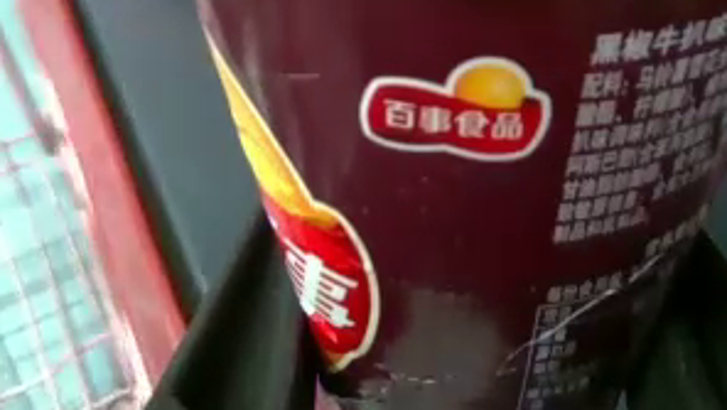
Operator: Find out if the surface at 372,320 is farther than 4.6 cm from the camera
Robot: yes
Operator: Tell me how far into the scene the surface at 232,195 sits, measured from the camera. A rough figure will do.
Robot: approximately 31 cm
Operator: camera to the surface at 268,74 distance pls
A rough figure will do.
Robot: approximately 6 cm
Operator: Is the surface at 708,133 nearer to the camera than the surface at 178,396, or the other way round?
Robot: the surface at 708,133
